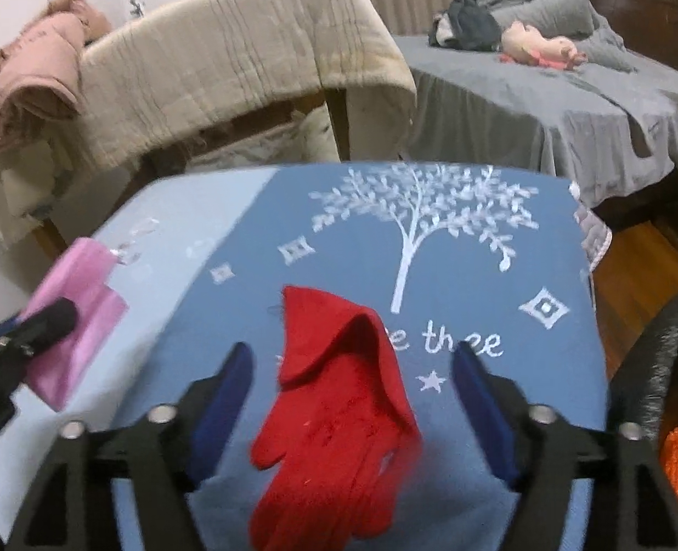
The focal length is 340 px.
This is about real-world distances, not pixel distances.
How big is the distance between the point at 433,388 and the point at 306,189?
0.795 feet

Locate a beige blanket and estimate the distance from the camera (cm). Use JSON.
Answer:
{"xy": [243, 47], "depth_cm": 48.7}

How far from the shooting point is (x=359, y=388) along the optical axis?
0.556ft

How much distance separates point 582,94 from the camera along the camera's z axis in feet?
1.922

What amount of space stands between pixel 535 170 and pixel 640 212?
0.677 metres

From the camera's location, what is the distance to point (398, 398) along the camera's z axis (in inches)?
5.98

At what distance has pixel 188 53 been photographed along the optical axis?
1.541ft

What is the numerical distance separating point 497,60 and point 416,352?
1.186 m

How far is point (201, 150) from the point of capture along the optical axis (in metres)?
2.072

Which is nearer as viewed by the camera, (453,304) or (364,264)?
(453,304)

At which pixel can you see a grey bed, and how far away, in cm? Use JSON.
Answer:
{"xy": [544, 85], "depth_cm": 62.7}

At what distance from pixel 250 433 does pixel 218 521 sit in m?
0.056

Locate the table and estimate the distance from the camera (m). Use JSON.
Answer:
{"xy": [462, 288], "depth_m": 0.208}

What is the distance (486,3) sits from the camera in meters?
1.112

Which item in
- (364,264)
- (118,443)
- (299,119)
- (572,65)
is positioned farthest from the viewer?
(299,119)

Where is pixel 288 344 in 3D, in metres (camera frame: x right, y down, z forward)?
(-0.029, 0.041, 0.193)

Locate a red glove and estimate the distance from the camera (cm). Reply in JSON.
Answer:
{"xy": [336, 409], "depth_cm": 16.3}

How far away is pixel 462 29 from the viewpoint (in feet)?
3.739

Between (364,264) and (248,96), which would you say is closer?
(364,264)

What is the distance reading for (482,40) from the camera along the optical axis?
1.104m

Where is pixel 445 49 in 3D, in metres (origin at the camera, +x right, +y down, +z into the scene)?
(0.464, -1.003, 1.194)
